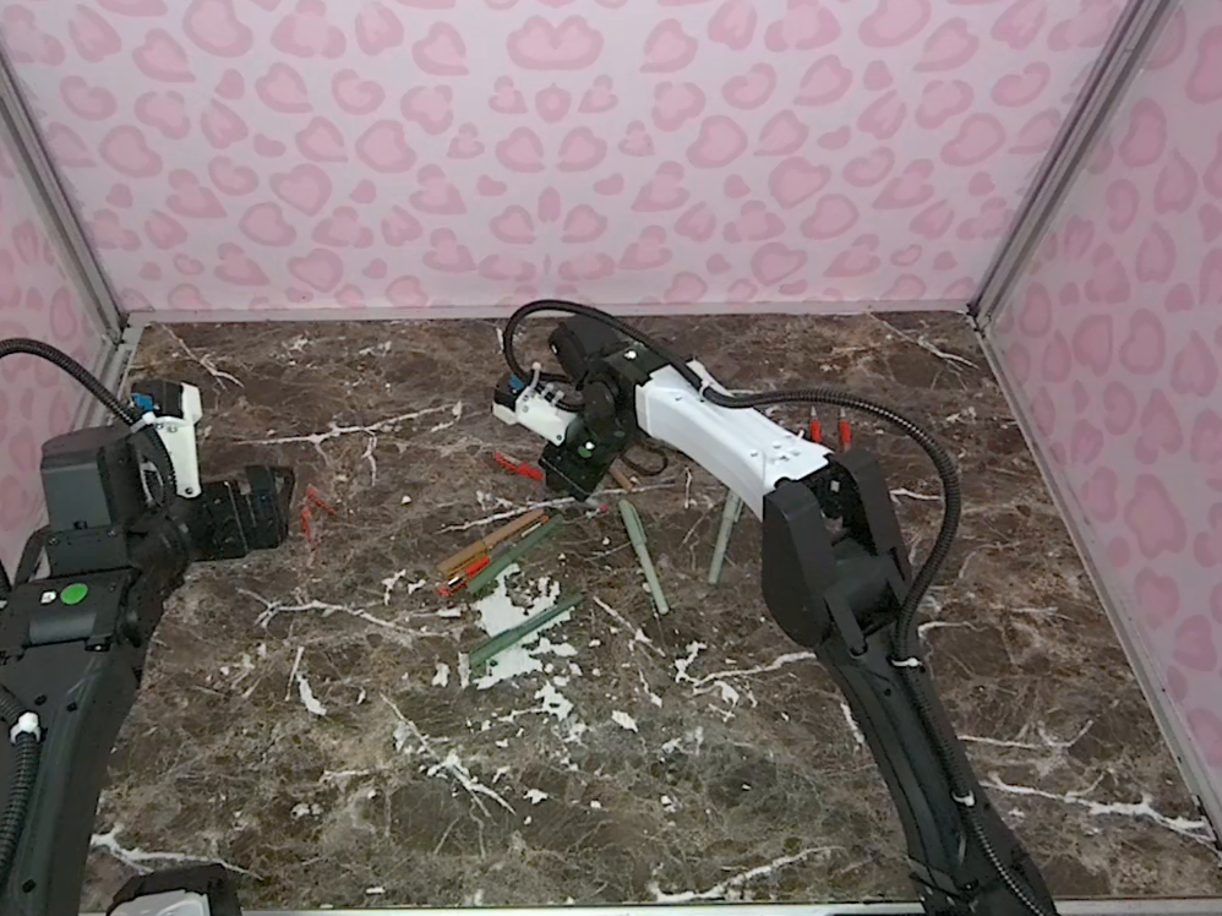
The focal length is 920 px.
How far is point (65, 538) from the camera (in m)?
0.59
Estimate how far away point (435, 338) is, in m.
1.21
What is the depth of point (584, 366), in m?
0.90
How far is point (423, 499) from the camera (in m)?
1.05
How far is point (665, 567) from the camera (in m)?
0.99
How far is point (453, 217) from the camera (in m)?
1.15
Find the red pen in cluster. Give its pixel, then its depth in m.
(453, 584), 0.972 m
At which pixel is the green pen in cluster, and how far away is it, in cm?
(513, 552), 99.5 cm
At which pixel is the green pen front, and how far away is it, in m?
(572, 601), 0.960 m
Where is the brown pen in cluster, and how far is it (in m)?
(540, 516), 1.023 m
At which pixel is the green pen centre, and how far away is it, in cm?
(631, 514), 102.5 cm
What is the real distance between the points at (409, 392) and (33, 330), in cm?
45.5
